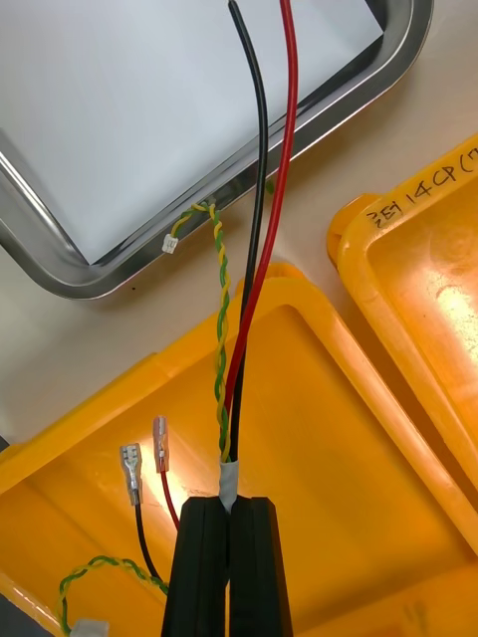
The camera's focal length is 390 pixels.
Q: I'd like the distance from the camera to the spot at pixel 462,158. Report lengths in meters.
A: 0.168
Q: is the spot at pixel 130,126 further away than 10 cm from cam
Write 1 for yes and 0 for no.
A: 1
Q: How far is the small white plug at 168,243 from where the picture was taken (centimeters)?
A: 21.2
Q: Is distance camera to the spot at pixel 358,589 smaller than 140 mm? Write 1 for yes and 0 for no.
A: 0
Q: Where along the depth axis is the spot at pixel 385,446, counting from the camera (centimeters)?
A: 29.7
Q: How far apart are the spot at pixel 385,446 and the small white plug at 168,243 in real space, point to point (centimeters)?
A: 22.1
